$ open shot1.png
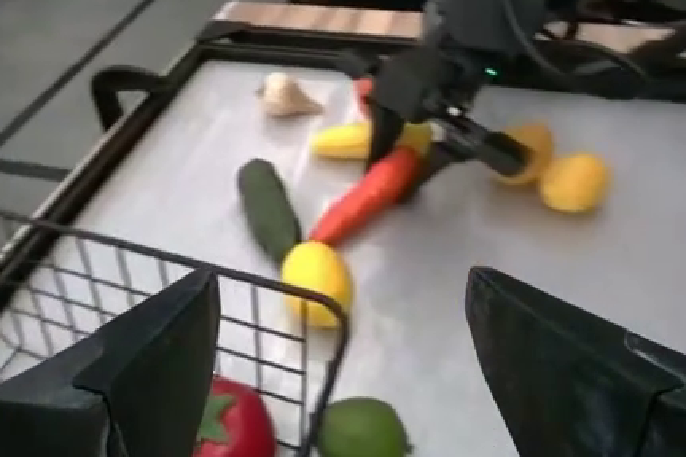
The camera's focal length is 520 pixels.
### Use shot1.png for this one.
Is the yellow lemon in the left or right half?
right

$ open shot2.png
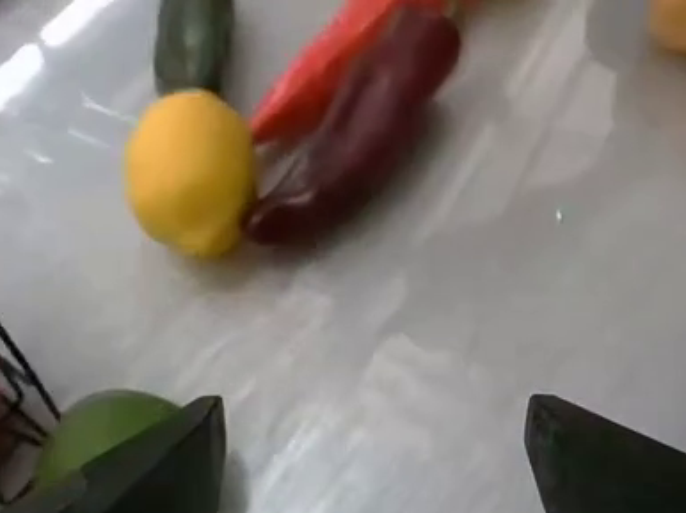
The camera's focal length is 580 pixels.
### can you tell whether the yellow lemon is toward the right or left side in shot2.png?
left

